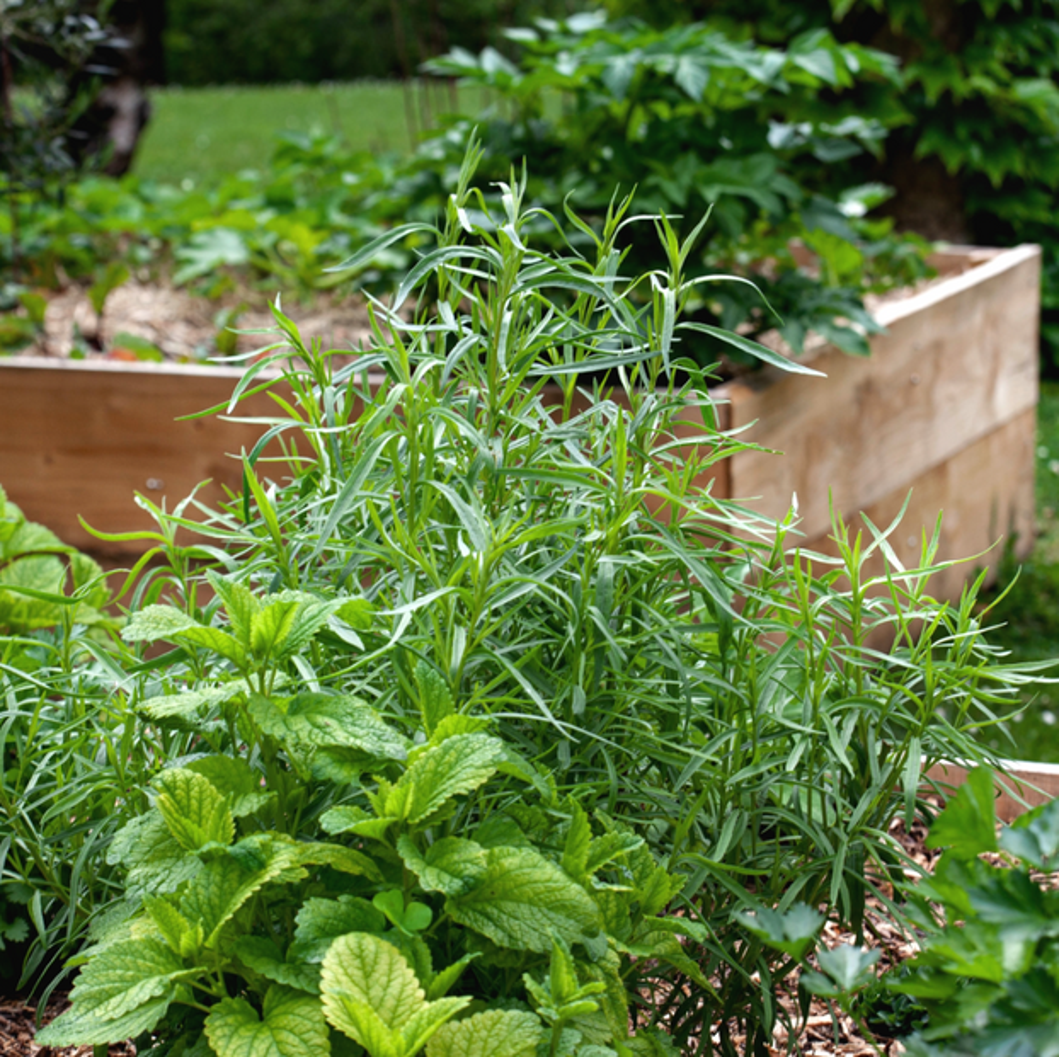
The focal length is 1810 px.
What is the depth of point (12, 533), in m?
1.500
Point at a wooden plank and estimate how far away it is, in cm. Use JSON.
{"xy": [892, 397], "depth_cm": 246.5}
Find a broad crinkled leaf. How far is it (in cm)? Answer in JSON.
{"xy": [329, 724], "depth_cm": 113.5}
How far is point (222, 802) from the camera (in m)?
1.160
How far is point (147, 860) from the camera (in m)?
1.176
